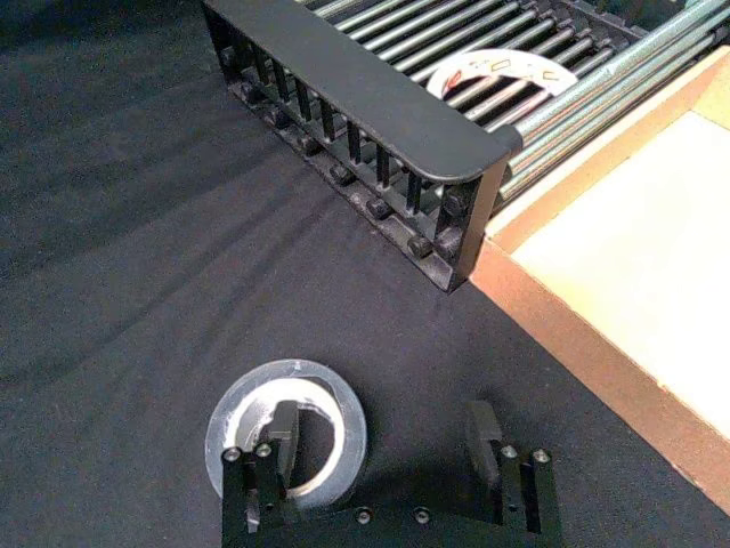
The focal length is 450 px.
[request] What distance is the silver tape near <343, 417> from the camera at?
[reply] 0.166 meters
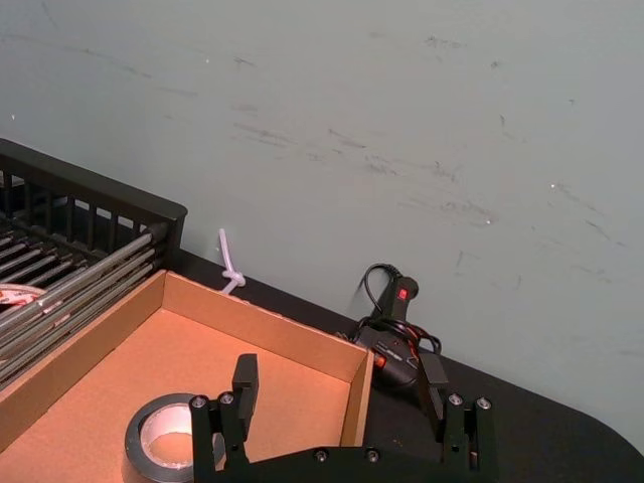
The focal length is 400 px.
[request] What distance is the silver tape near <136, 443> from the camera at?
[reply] 0.224 meters
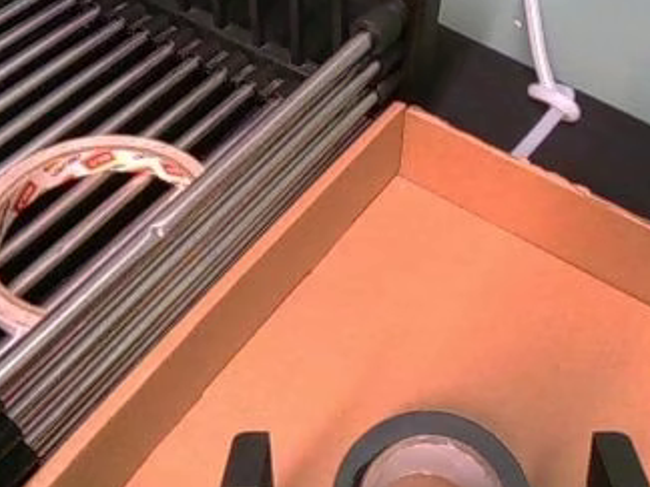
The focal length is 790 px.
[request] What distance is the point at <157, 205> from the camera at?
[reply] 0.326 meters
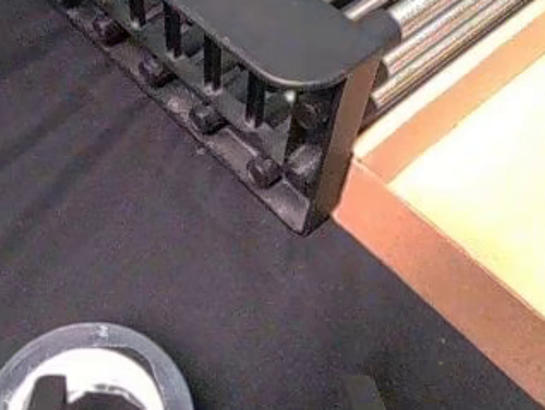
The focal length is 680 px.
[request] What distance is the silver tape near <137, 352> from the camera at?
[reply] 0.186 meters
